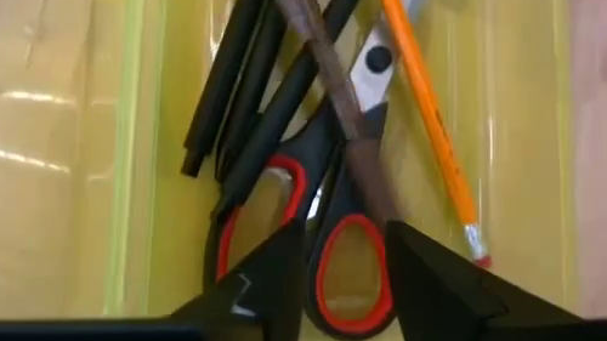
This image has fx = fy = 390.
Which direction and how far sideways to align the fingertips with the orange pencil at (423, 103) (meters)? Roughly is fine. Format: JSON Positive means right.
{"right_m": 0.03}
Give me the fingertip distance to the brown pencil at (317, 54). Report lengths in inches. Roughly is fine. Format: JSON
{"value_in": 3}
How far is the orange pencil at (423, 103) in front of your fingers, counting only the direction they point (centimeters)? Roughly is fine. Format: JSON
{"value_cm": 5}
